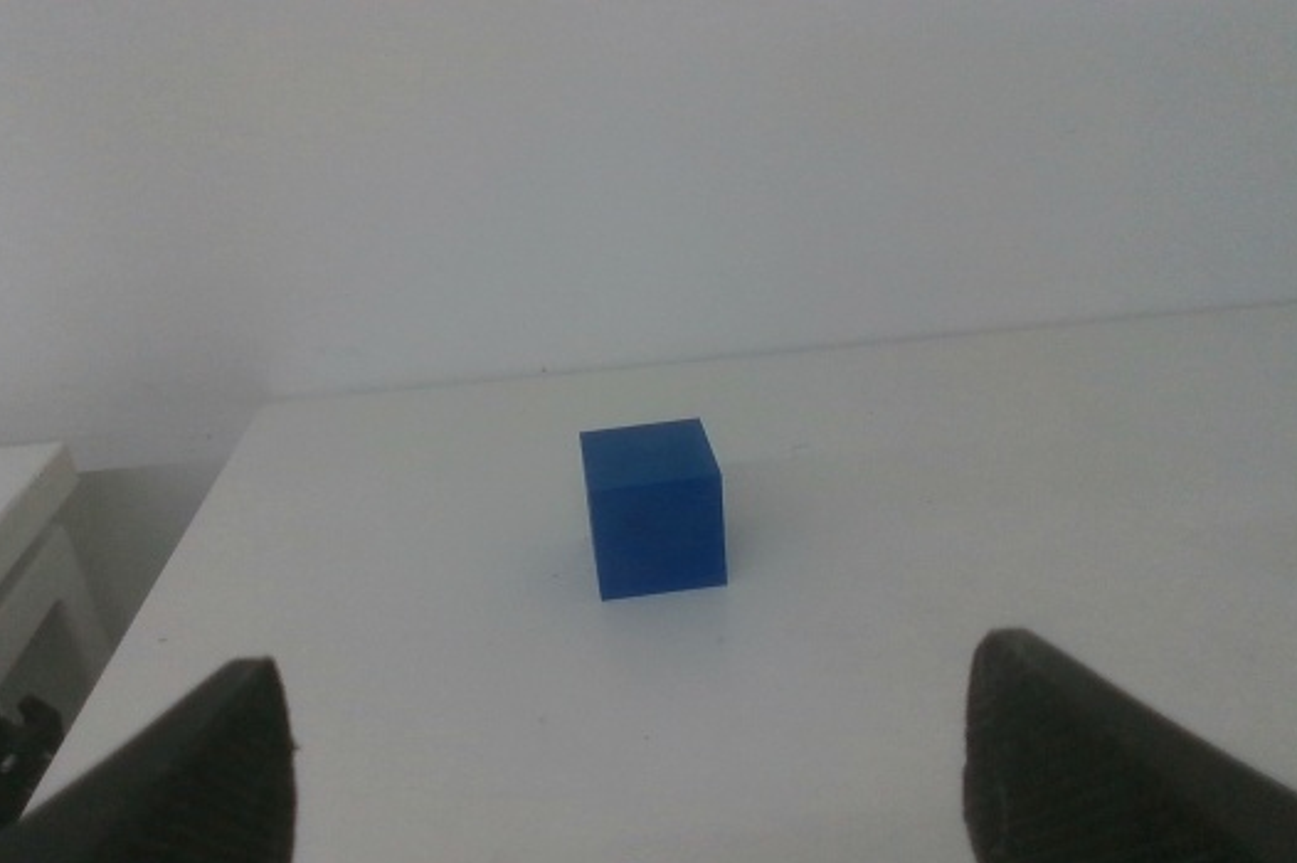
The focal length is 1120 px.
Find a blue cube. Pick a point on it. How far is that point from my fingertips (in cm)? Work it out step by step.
Where the fingertips would meet: pixel (637, 731), depth ≈ 11.9 cm
Blue cube: pixel (654, 477), depth ≈ 41.4 cm
Ahead = object depth - fingertip depth = 41.4 - 11.9 = 29.5 cm
Right of the fingertips ≈ 1.6 cm
Down from the fingertips ≈ -1.7 cm
Straight-line distance = √(ahead² + right² + down²) = √(29.5² + 1.6² + (-1.7)²) = 29.6 cm
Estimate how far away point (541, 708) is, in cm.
39.2
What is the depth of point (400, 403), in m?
0.636
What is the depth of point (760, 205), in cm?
60.4
